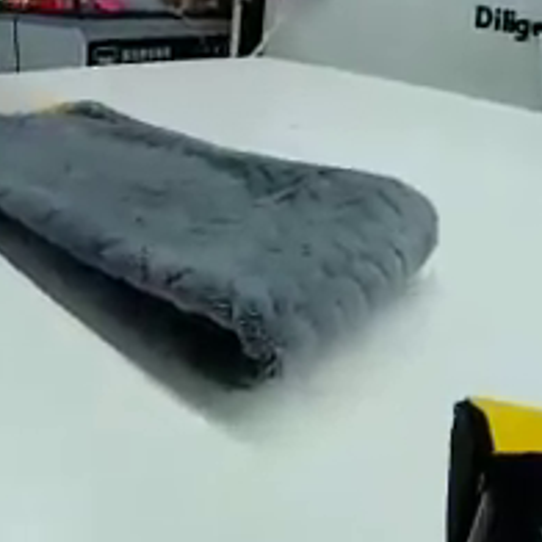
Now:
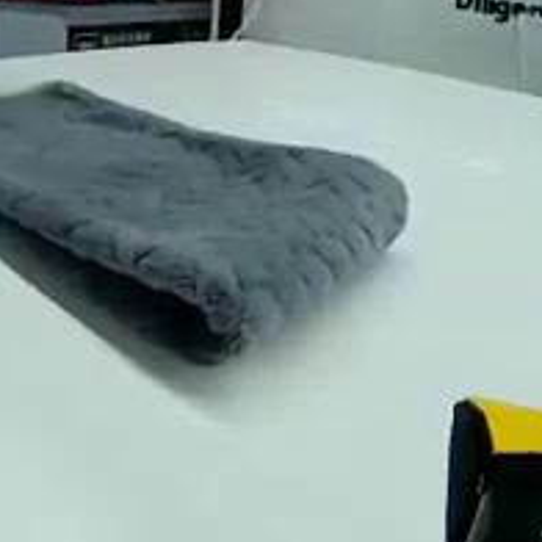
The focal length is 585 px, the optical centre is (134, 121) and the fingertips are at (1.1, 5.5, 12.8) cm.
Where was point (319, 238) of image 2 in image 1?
[353, 261]
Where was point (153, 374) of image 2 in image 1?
[176, 394]
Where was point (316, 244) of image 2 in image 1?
[350, 267]
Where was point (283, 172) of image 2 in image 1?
[313, 192]
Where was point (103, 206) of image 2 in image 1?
[134, 224]
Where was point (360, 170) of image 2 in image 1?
[390, 190]
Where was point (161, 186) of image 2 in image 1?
[190, 205]
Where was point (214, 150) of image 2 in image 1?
[242, 169]
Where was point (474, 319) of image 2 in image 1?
[505, 342]
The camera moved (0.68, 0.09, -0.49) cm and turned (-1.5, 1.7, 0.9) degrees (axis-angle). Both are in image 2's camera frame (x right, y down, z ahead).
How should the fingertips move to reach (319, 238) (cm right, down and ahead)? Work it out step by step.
Same point in image 1: (353, 261)
Lens distortion: too large to triangulate
Depth ~ 24.8 cm
Right of the camera ~ 8.3 cm
Down from the camera ~ 5.2 cm
From the fingertips = (right, down, depth) - fingertips = (8.3, 5.2, 24.8) - (1.1, 5.5, 12.8) = (7.2, -0.3, 12.0) cm
If I closed now, would that point be between the fingertips? no
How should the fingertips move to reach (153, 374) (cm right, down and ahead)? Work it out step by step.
Same point in image 1: (176, 394)
Lens distortion: too large to triangulate
Depth ~ 21.5 cm
Right of the camera ~ 0.8 cm
Down from the camera ~ 10.0 cm
From the fingertips = (right, down, depth) - fingertips = (0.8, 10.0, 21.5) - (1.1, 5.5, 12.8) = (-0.3, 4.5, 8.7) cm
If I closed now, would that point be between the fingertips? no
